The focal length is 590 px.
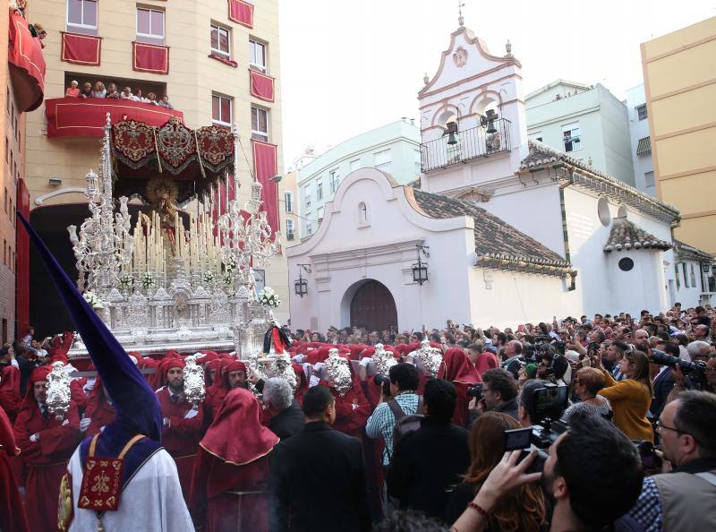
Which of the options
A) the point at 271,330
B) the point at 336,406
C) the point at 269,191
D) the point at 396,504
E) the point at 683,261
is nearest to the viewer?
the point at 396,504

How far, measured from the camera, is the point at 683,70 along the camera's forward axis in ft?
112

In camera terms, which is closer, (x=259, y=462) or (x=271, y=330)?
(x=259, y=462)

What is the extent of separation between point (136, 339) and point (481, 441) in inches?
347

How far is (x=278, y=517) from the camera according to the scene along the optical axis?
3.56 m

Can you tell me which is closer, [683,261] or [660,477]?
[660,477]

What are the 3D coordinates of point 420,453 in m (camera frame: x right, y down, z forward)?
(0.39, 1.17, 3.64)

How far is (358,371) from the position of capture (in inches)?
278

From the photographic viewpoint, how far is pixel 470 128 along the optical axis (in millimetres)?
22031

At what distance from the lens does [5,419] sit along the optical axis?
13.9ft

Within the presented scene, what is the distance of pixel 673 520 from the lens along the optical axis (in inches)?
95.3

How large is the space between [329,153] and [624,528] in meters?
39.1

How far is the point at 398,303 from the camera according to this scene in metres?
17.5

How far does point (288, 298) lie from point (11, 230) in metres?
9.68

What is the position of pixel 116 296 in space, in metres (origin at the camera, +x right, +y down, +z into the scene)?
(-4.35, 0.56, 10.55)

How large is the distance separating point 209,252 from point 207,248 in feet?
0.54

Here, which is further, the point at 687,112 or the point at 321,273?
the point at 687,112

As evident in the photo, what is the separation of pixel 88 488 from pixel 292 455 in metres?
1.12

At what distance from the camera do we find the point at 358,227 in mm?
18656

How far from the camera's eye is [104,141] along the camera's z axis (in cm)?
1139

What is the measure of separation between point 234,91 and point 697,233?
27322 mm

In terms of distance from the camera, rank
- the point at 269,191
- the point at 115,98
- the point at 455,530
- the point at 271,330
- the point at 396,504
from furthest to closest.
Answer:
the point at 269,191 → the point at 115,98 → the point at 271,330 → the point at 396,504 → the point at 455,530

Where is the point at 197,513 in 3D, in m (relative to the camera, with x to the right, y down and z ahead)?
(-1.37, 2.10, 4.98)
